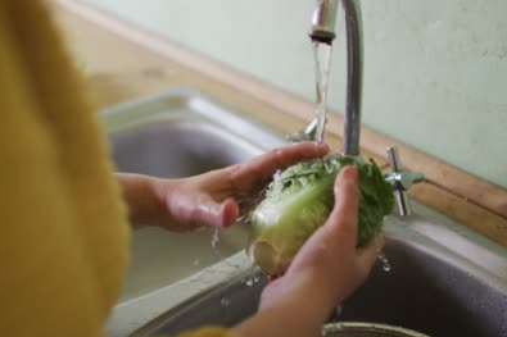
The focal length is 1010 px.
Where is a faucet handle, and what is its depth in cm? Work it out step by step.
Location: (401, 181)
Opposite edges: (394, 146), (408, 214)
Span in pixels = √((408 − 394)² + (214 − 146)²) = 69 px
Actual span ≈ 7.3 cm
Depth = focal length × actual span ÷ span in pixels = 1010 × 7.3 ÷ 69 = 106.9 cm
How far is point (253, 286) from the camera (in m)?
1.036
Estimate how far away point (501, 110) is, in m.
1.067
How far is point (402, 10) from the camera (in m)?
1.125
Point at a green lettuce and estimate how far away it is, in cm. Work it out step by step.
Location: (312, 208)
Opposite edges: (253, 236), (383, 176)
Span in pixels = √((383 − 253)² + (236 − 176)²) = 143 px
Actual span ≈ 13.3 cm
Depth = focal length × actual span ÷ span in pixels = 1010 × 13.3 ÷ 143 = 93.9 cm
